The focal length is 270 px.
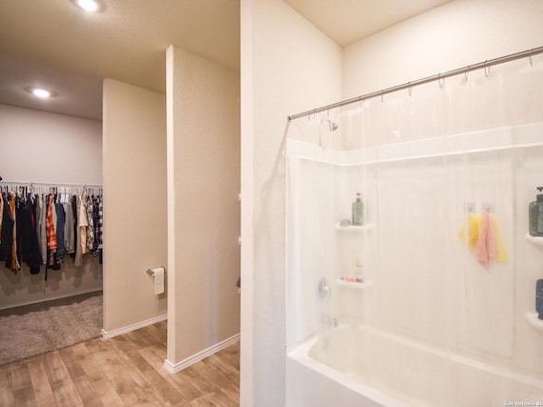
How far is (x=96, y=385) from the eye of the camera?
202 centimetres

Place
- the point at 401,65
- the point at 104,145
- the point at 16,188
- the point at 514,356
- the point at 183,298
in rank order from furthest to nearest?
the point at 16,188 → the point at 104,145 → the point at 183,298 → the point at 401,65 → the point at 514,356

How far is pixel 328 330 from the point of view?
165 cm

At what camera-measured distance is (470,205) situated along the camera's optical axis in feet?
4.00

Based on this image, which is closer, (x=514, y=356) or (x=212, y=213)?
(x=514, y=356)

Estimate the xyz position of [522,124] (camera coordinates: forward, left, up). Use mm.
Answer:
(1259, -1236, 389)

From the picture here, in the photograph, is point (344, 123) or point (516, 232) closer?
point (516, 232)

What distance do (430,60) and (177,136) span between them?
6.41 feet

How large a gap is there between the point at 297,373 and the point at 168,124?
81.7 inches

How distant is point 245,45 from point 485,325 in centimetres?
190

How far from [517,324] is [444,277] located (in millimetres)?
353

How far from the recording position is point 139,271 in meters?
3.00

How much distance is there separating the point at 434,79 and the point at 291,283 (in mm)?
1334

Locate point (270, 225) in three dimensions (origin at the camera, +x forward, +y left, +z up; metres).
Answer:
(1.62, 0.00, -0.13)

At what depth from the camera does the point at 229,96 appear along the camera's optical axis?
2.61 m

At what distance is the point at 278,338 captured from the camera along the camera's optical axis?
166cm

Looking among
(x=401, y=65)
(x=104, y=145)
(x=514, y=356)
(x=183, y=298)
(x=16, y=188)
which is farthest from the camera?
(x=16, y=188)

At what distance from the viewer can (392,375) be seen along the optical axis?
1.42 metres

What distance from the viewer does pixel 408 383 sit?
1.41m

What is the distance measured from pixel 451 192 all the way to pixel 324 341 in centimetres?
113

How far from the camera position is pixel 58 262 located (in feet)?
11.8

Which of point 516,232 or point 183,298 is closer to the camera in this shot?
point 516,232

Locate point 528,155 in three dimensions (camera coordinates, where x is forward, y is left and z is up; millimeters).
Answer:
(1168, -1174, 218)
